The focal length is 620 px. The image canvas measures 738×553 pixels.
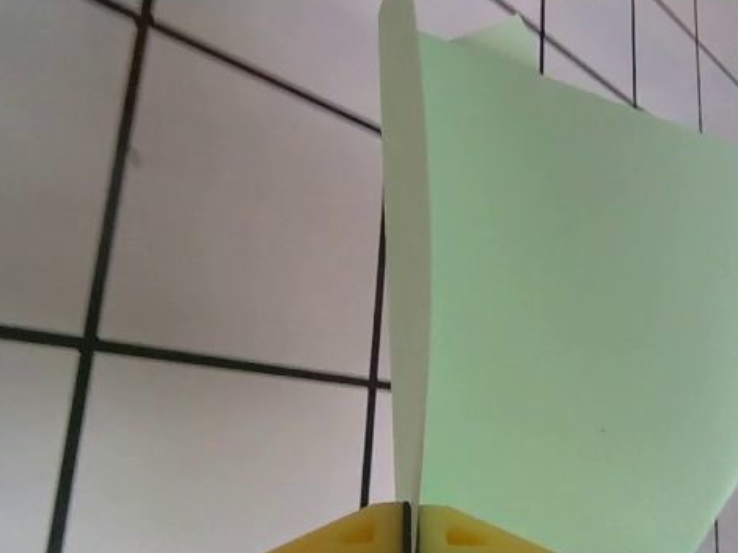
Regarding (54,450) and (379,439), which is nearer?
(54,450)

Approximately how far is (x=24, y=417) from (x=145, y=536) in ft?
0.151

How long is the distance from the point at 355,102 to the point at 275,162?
48mm

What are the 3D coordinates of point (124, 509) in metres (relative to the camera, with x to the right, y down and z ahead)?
(-0.067, 0.064, 0.170)

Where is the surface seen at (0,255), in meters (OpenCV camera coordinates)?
(-0.093, -0.005, 0.162)

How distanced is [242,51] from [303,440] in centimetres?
13.4

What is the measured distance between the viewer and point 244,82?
216mm

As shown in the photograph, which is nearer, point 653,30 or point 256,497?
point 256,497

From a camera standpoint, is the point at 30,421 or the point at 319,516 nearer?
the point at 30,421

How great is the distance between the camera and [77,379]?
0.168 meters

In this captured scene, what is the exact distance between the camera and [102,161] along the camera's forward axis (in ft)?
0.597

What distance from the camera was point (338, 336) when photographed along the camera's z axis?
0.224 metres

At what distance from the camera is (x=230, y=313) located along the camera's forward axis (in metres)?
0.199

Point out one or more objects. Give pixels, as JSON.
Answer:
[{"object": "upright paper plane", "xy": [577, 340]}]

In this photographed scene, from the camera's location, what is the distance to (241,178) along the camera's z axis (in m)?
0.209

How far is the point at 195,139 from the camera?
201mm

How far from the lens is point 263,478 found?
0.645ft

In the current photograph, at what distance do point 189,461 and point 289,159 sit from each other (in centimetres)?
10.6
